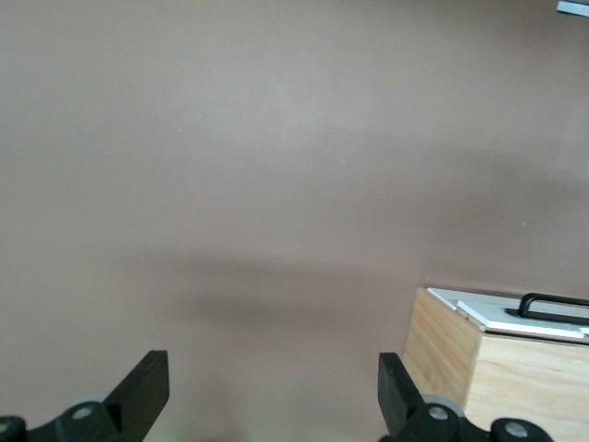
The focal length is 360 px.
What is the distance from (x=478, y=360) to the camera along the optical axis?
0.471 metres

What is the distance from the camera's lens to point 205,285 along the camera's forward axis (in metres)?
0.638

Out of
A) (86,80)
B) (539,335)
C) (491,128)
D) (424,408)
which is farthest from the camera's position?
(491,128)

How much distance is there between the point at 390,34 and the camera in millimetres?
605

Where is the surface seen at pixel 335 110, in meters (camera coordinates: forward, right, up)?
(0.613, 0.066, 0.196)

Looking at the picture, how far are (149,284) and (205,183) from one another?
0.675ft

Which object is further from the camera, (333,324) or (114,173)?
(333,324)

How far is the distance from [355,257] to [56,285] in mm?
528

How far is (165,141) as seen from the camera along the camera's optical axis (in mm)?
600

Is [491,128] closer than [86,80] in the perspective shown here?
No

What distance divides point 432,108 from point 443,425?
62.1 centimetres

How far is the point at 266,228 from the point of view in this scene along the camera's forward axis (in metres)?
0.634

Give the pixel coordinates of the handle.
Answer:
(554, 298)

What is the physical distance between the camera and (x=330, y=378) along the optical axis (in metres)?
0.682

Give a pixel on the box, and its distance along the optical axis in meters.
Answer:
[460, 354], 0.509 meters

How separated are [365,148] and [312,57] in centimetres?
17.8

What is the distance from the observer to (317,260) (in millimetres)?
649

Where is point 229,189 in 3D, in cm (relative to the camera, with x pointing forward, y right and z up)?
(61.9, -11.7, 6.2)

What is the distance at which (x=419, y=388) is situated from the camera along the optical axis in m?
0.615
